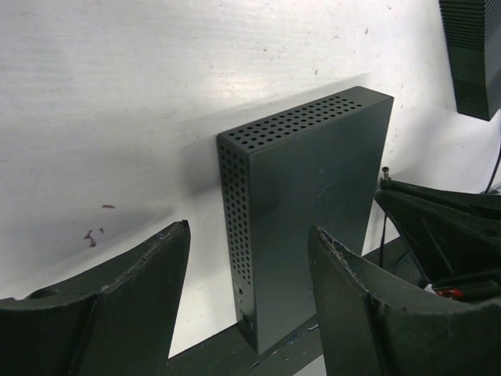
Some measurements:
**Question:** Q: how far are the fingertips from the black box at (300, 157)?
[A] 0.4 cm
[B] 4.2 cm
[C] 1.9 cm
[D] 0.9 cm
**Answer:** [B] 4.2 cm

